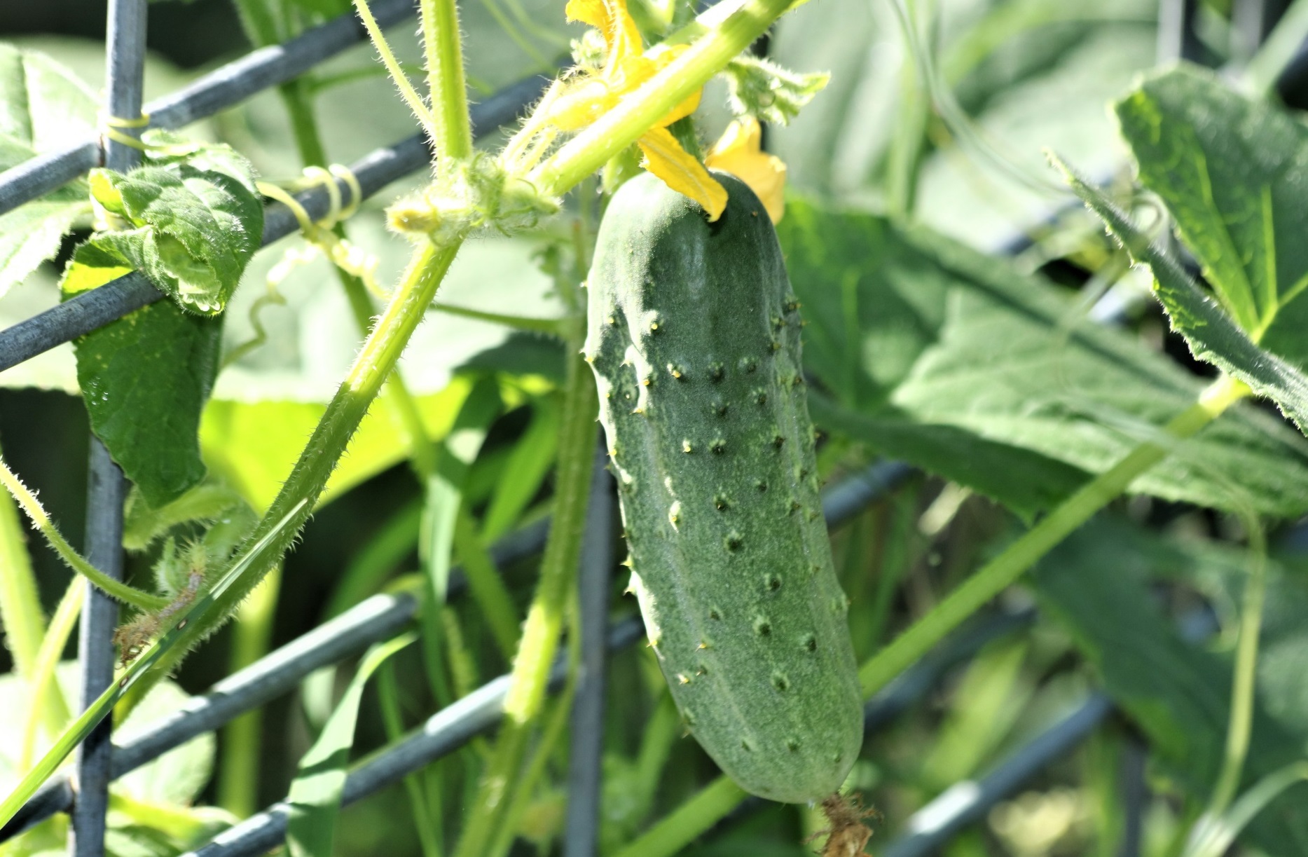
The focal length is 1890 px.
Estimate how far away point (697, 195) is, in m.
0.342
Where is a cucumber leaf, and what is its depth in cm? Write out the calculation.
Position in the image: (176, 334)
Edges: (141, 493), (188, 148)
Apparent span = sqrt((188 - 141)^2 + (493 - 148)^2) = 348 px
Physical span: about 6.4 cm
Distance = focal length * physical span / apparent span = 1890 * 6.4 / 348 = 34.8 cm
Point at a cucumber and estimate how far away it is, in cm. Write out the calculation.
Position in the image: (721, 487)
Edges: (653, 178), (789, 801)
Apparent span = sqrt((789 - 653)^2 + (801 - 178)^2) = 638 px
Physical span: about 11.9 cm
Distance = focal length * physical span / apparent span = 1890 * 11.9 / 638 = 35.3 cm
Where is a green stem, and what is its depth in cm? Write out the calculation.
Position in the image: (333, 432)
Edges: (167, 668), (454, 244)
Apparent span = sqrt((454 - 167)^2 + (668 - 244)^2) = 512 px
Physical span: about 9.1 cm
Distance = focal length * physical span / apparent span = 1890 * 9.1 / 512 = 33.6 cm
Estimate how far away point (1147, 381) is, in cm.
49.5
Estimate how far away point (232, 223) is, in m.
0.339
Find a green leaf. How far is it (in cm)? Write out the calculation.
Position in the image: (146, 377)
Edges: (106, 233), (174, 497)
Apparent span = sqrt((174 - 106)^2 + (497 - 233)^2) = 273 px
Physical span: about 5.1 cm
Distance = focal length * physical span / apparent span = 1890 * 5.1 / 273 = 35.3 cm
